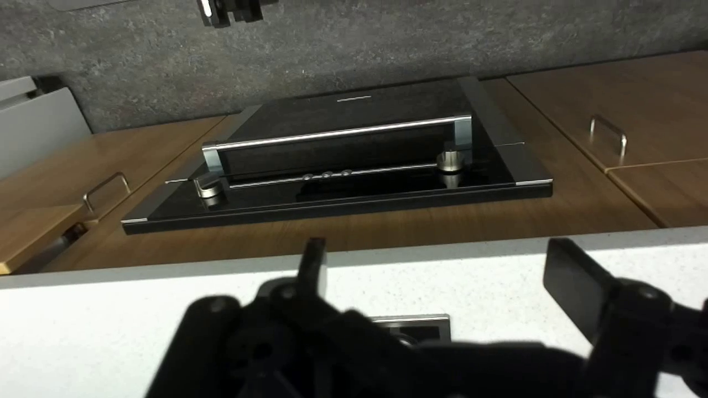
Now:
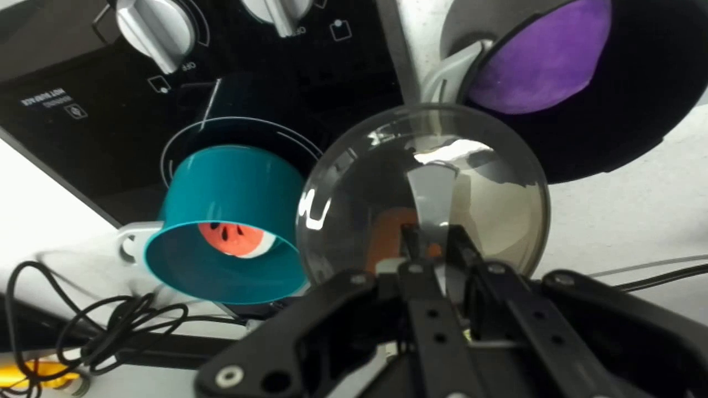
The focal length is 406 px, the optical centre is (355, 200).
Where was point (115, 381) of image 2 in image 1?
out of view
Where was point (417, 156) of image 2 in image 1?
out of view
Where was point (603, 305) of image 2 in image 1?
on the gripper
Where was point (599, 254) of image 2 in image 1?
out of view
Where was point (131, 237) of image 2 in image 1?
out of view
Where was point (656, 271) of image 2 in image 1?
out of view
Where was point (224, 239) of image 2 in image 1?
out of view
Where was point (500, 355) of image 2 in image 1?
on the gripper
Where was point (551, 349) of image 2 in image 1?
on the gripper
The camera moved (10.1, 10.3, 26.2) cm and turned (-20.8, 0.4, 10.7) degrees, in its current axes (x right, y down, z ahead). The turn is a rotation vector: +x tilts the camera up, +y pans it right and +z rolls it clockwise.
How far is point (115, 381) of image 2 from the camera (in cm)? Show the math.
Same point in image 1: out of view, so can't triangulate
Estimated depth: about 70.3 cm
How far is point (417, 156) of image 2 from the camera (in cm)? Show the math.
Same point in image 1: out of view, so can't triangulate
Estimated depth: about 17.0 cm
